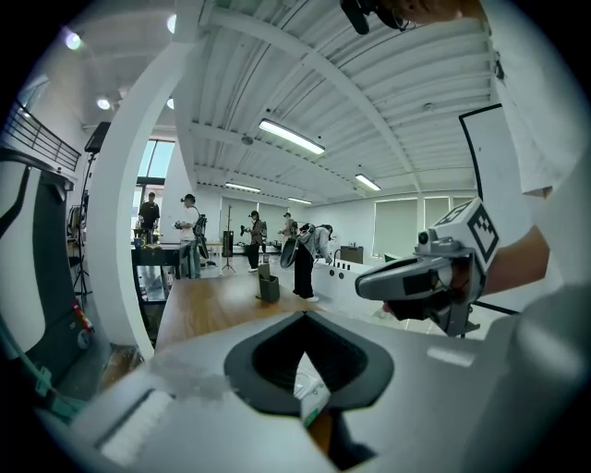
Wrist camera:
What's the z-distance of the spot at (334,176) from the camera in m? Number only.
3.54

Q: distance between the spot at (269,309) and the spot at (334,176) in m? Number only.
3.76

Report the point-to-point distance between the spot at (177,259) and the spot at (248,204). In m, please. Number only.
4.40

